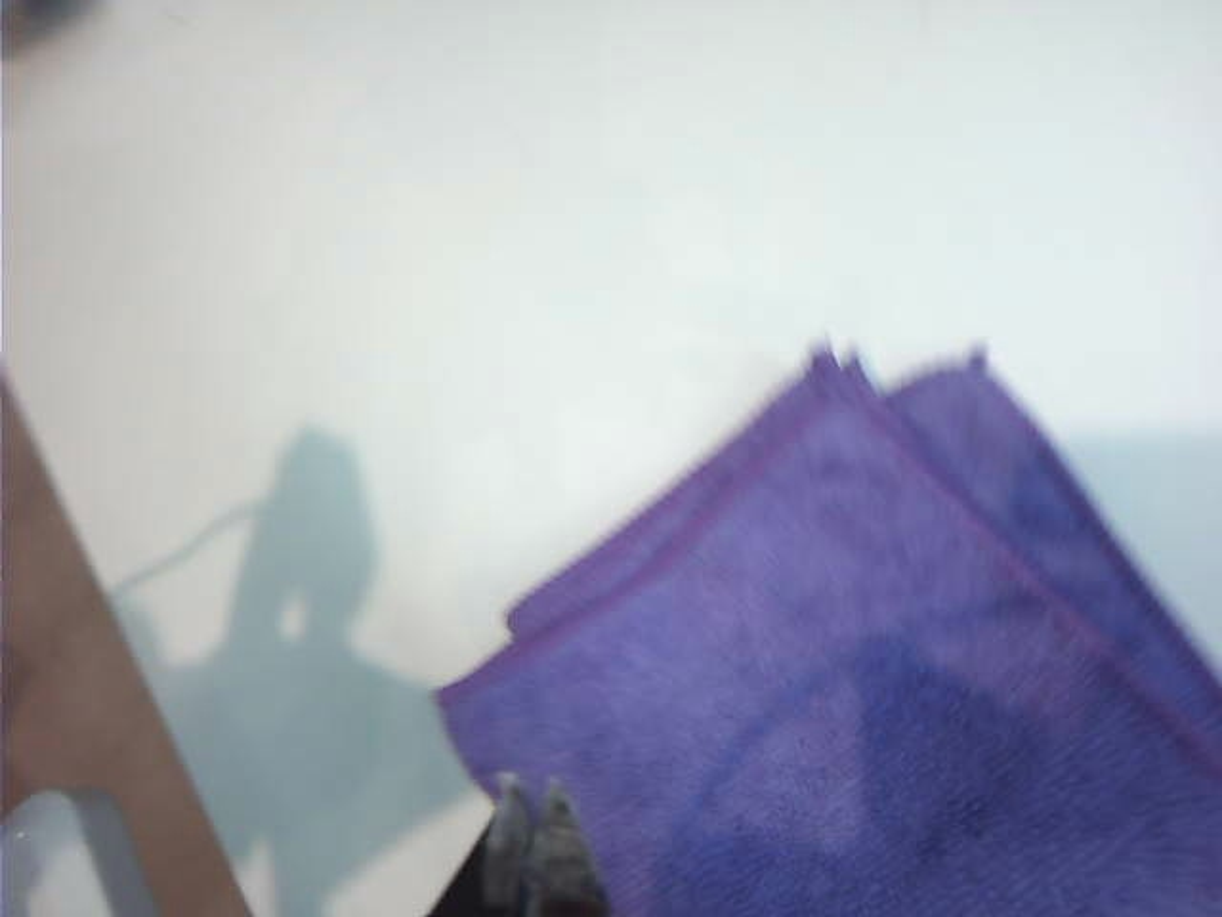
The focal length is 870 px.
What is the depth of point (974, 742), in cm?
19.3
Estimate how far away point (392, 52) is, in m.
0.343
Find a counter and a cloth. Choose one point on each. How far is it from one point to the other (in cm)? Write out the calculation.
Counter: pixel (480, 230), depth ≈ 30.9 cm
Cloth: pixel (879, 669), depth ≈ 21.0 cm
Gap in the image plane ≈ 17.4 cm
Depth gap = 30.9 − 21.0 = 9.9 cm
Total distance = √(gap in the image plane² + depth gap²) = √(17.4² + 9.9²) = 20.0 cm
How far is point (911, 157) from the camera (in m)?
0.239
